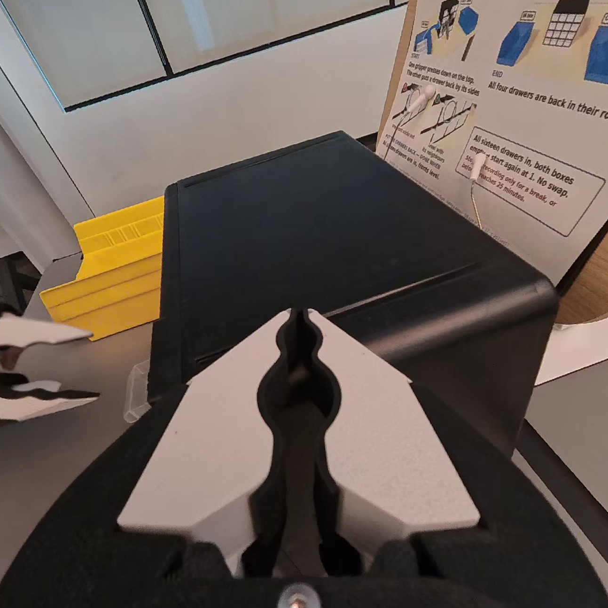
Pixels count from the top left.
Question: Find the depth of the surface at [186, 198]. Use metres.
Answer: 0.294 m

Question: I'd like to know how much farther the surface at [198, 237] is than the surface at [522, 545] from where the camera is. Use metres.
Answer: 0.182 m

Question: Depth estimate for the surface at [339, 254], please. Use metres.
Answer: 0.189 m

